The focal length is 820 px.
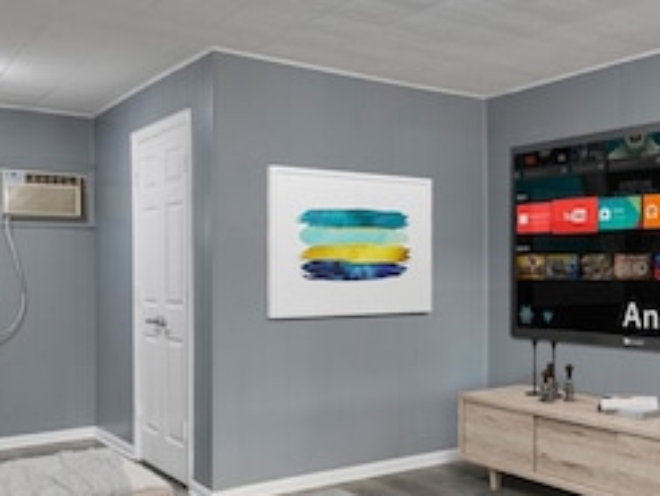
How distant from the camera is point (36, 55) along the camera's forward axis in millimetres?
5146

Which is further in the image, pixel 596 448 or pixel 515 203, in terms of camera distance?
pixel 515 203

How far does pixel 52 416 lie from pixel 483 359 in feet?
10.9

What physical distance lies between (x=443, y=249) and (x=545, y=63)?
56.3 inches

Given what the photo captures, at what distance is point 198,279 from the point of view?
4.97 metres

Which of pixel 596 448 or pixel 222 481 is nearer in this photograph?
pixel 596 448

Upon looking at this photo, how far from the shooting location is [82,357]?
22.8 ft

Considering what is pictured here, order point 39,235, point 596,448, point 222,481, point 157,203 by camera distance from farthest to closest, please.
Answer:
point 39,235 > point 157,203 > point 222,481 > point 596,448

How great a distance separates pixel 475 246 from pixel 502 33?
1.82 m

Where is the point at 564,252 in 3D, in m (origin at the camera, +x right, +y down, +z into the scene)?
(1.46, 0.02, 4.95)

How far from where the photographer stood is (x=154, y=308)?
5.71 metres

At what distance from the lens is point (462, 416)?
493 cm

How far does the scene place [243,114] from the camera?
487cm

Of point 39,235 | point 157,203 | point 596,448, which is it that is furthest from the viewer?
point 39,235

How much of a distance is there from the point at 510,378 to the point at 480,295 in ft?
2.00

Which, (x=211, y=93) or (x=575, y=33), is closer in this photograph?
(x=575, y=33)

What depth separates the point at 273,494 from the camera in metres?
4.85

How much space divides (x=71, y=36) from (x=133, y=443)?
9.25ft

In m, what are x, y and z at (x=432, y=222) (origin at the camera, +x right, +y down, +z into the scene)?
(0.69, -0.17, 5.42)

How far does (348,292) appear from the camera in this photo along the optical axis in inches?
202

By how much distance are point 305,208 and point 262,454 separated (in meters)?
1.42

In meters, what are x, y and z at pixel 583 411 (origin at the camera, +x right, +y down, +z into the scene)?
(1.35, 0.87, 4.21)

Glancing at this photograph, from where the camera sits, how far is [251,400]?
15.9 feet
